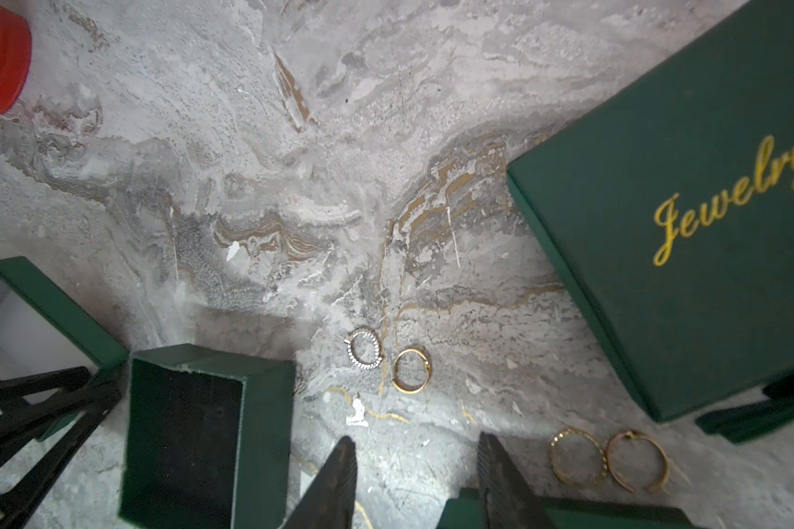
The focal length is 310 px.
forward distance from the gripper tips along the tool axis to the green box at column 207, row 447 = 4.9 centimeters
side offset from the fingertips to the green box at column 207, row 447 = 11.7 centimeters to the left
